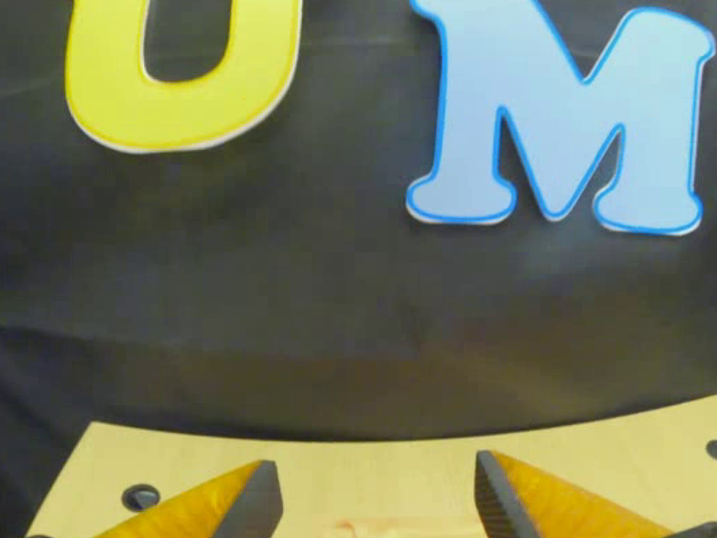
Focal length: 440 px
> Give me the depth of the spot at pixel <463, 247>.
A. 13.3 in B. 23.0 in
A
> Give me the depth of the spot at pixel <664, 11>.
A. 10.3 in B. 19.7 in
A
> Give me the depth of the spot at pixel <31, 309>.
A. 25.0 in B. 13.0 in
B
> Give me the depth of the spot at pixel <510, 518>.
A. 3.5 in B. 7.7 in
A
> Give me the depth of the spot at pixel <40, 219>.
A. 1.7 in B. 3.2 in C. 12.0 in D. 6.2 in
C
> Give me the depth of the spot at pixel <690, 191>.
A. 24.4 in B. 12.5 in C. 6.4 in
B
